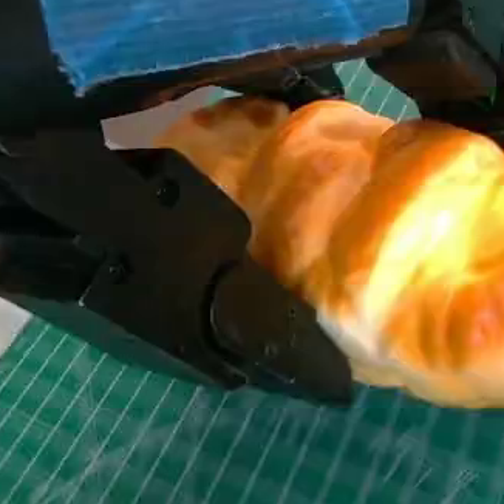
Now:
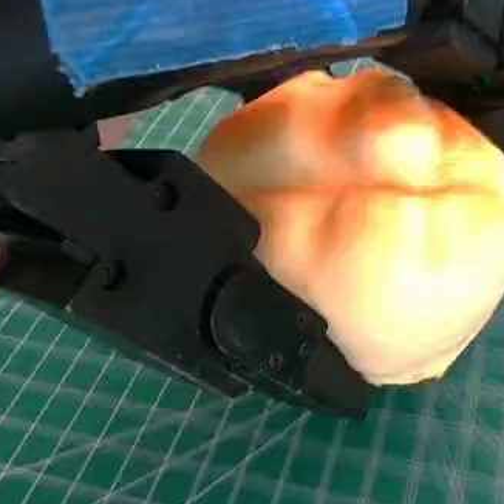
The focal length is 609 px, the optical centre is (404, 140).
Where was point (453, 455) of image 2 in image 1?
out of view
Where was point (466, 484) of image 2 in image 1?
out of view
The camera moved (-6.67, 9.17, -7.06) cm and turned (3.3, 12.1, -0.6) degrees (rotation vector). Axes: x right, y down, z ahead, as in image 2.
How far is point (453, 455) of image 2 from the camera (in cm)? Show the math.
Same point in image 1: out of view, so can't triangulate
Depth ≈ 13.2 cm
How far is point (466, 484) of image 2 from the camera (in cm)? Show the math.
Same point in image 1: out of view, so can't triangulate
Depth ≈ 12.8 cm
